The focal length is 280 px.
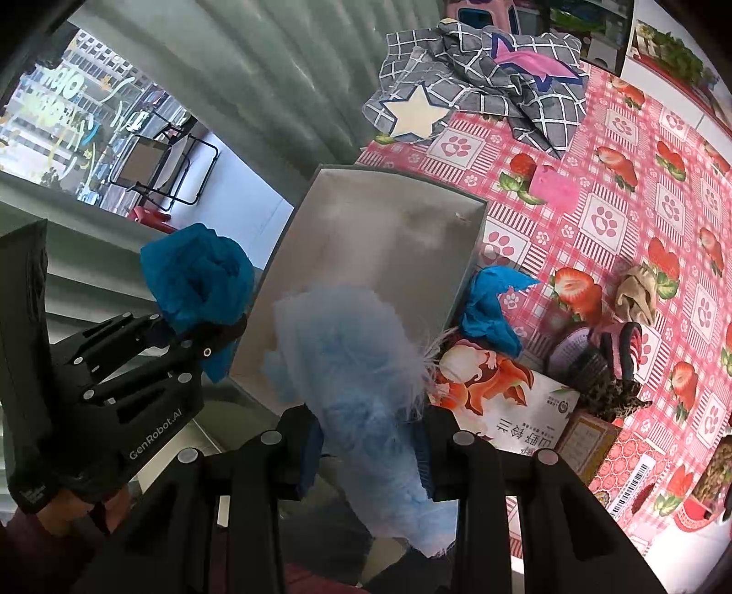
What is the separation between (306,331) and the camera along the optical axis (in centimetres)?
11.4

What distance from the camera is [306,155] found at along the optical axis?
0.816m

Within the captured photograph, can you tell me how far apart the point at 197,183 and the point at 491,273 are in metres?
1.849

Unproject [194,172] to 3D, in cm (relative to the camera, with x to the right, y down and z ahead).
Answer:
(-117.4, -93.4, 147.0)

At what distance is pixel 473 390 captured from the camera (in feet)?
0.793

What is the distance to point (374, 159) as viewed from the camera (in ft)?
1.281

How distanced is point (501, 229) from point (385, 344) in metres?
0.286

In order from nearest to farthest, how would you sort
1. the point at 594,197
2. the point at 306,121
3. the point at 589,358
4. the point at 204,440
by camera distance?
the point at 589,358, the point at 594,197, the point at 204,440, the point at 306,121

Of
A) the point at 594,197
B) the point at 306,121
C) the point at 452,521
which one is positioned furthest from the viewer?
the point at 306,121

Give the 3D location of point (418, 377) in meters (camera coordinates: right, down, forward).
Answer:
(0.019, 0.026, 0.107)

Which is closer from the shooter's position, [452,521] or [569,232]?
[452,521]

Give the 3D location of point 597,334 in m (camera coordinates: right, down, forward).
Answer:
(0.249, 0.025, 0.234)

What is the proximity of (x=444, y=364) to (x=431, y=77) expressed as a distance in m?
0.422

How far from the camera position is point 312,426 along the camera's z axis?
3.48 inches

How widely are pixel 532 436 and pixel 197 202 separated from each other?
1862 millimetres

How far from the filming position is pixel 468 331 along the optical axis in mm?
257

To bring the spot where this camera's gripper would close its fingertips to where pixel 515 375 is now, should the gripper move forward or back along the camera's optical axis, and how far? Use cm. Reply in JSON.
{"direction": "forward", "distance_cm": 10.4}

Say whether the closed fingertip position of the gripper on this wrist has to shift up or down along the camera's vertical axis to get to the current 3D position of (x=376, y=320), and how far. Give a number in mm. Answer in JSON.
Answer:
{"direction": "up", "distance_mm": 33}

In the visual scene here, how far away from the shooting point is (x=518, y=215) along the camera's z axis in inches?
12.31

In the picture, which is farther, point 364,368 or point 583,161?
point 583,161

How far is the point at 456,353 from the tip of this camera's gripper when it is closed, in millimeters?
151

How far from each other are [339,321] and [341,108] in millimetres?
992

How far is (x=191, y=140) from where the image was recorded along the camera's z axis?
1327 mm

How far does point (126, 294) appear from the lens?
1.622 ft

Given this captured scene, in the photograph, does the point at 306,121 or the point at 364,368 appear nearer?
the point at 364,368

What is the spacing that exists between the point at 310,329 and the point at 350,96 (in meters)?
1.018

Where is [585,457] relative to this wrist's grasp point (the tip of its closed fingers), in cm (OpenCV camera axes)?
(17.1, 7.9, 2.3)
